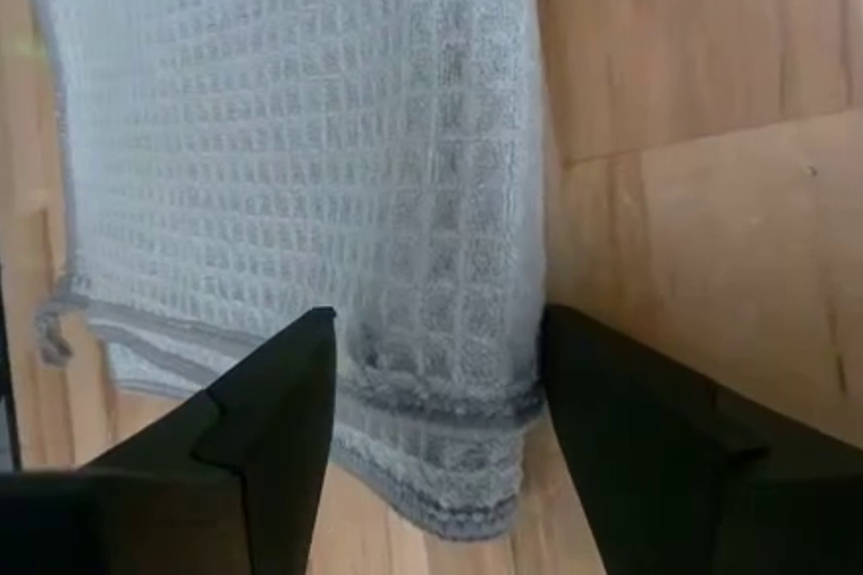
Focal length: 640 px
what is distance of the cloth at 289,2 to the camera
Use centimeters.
14.4 centimetres
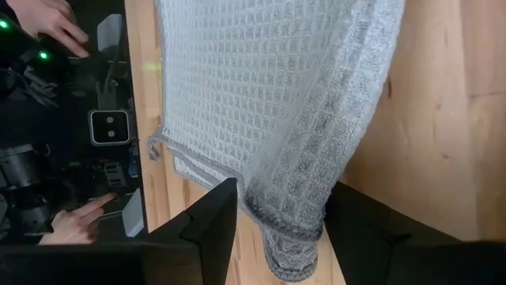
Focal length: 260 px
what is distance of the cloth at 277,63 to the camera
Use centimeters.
12.5 centimetres
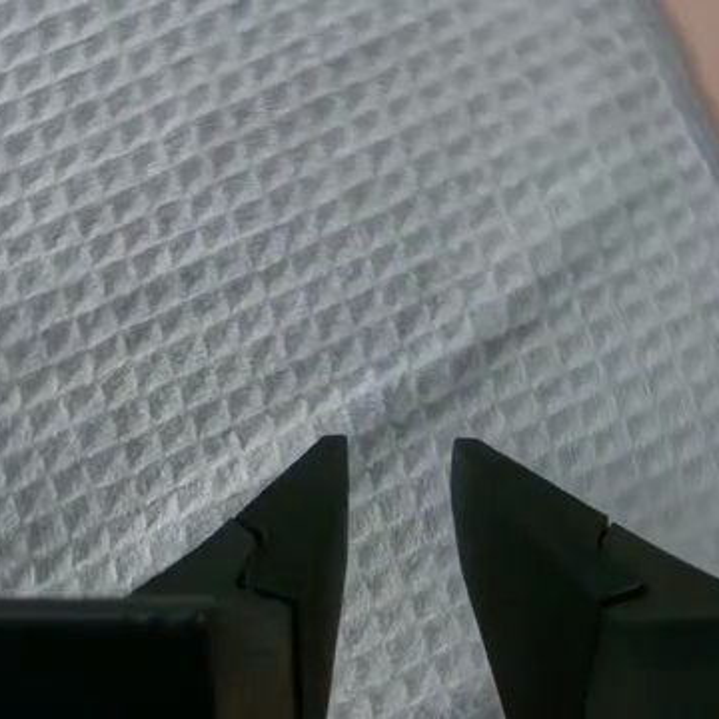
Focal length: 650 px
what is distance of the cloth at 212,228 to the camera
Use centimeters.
14.0 centimetres
